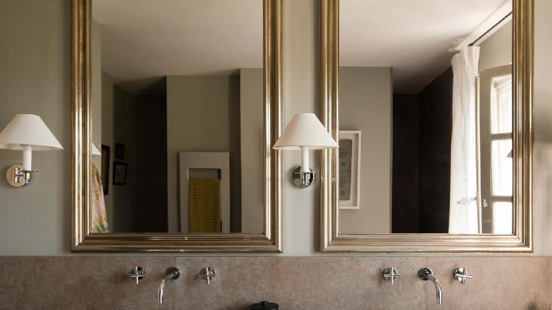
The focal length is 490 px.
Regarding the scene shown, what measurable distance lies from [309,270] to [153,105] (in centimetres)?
91

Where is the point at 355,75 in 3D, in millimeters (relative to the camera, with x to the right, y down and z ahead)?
(318, -319, 1954)

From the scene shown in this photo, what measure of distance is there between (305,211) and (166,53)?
2.77 feet

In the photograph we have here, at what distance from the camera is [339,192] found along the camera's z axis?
1935 mm

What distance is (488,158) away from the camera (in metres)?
1.92

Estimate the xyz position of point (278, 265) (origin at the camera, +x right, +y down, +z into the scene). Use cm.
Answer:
(1, 44, 193)

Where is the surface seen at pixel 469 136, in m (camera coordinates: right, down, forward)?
(0.78, -0.07, 1.94)

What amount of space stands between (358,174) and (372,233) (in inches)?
9.5

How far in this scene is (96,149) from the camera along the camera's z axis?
6.59ft

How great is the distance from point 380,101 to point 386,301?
31.4 inches

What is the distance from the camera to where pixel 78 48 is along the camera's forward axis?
6.58ft

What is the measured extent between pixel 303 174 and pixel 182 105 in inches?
22.2

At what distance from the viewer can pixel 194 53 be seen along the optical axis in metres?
1.99

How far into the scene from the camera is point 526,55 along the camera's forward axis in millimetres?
1926

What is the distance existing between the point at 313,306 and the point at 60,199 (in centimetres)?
110

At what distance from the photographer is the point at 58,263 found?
1.97 meters

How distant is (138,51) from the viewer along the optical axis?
6.59 feet

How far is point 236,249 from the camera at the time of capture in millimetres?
1932
